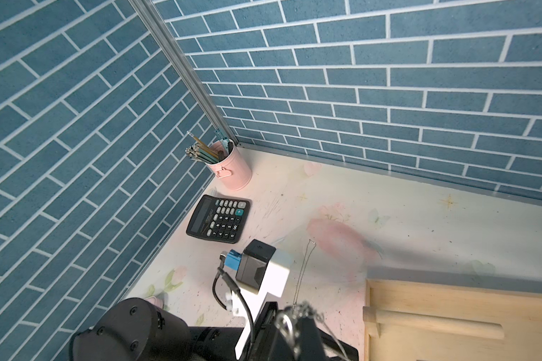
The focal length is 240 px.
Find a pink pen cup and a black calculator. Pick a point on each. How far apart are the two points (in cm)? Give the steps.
Pink pen cup: at (232, 171), depth ≈ 67.0 cm
Black calculator: at (218, 220), depth ≈ 64.9 cm
Offset in the image plane ≈ 12.8 cm
Depth offset = 67.0 − 64.9 = 2.1 cm
Total distance = √(offset in the image plane² + depth offset²) = √(12.8² + 2.1²) = 13.0 cm
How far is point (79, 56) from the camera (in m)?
0.506
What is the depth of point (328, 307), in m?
0.469
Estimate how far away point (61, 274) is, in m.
0.556
